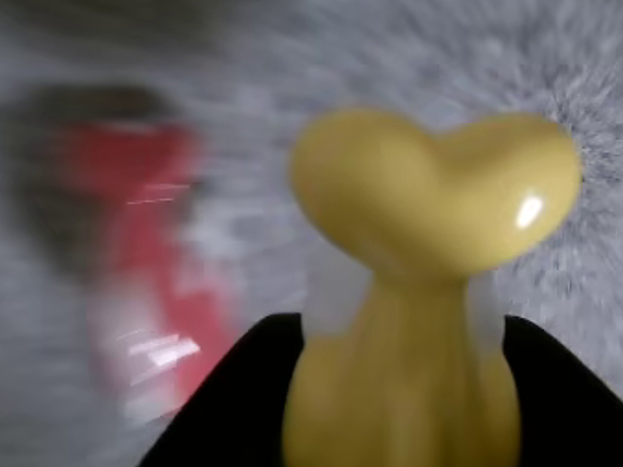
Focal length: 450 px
The camera sees point 517,83 at a depth of 13.1 cm.
Between point 11,370 and point 109,79, the one closer to the camera is point 109,79.
Behind point 438,61, at a greater camera distance, sits point 74,148, by 2.4 cm.
